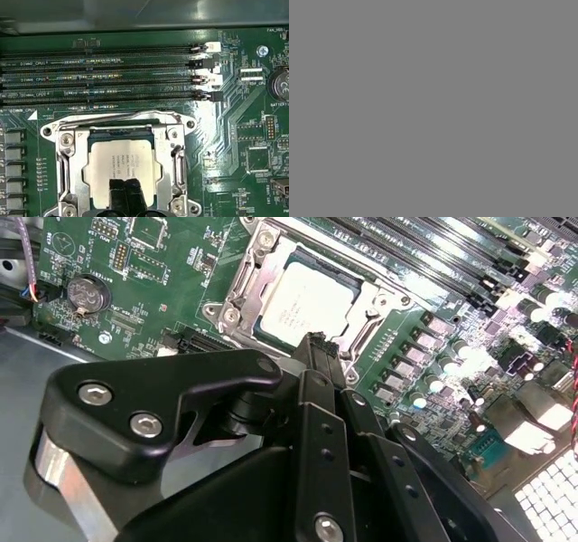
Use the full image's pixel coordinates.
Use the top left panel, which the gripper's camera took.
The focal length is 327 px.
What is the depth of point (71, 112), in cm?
21.3
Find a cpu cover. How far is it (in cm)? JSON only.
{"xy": [63, 163], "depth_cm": 20.7}
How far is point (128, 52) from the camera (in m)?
0.215
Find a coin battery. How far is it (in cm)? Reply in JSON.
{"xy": [286, 84], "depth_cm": 21.3}
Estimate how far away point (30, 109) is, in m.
0.212
